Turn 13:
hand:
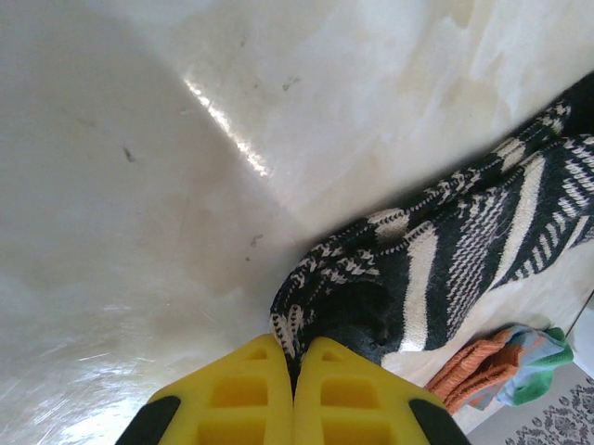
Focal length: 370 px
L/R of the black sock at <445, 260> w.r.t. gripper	right
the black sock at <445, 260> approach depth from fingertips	3.1 centimetres
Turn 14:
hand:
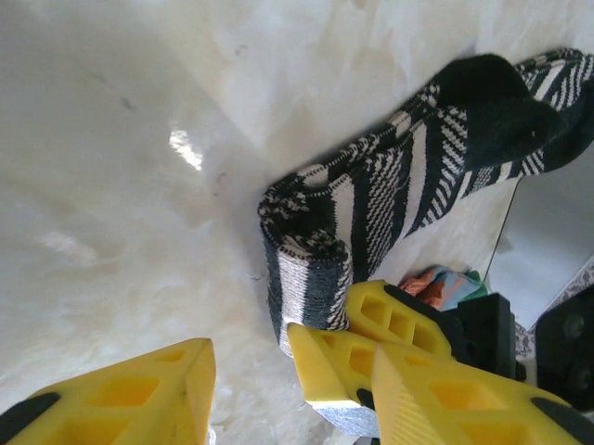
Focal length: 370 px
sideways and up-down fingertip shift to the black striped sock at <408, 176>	right 5.0 centimetres, up 2.1 centimetres
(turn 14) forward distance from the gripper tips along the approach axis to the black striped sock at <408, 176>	8.4 centimetres
